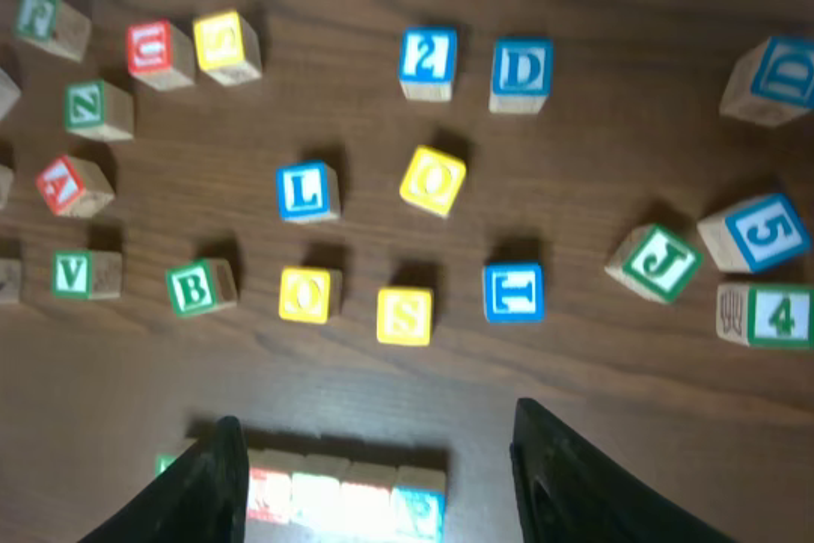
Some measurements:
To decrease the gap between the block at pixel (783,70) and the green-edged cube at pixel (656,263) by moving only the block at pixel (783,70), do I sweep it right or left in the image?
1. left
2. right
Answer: 1.
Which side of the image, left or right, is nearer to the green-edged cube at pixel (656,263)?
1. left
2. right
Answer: 2.
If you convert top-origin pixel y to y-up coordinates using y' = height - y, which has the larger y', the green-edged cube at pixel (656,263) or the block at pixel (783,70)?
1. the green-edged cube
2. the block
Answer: 2.
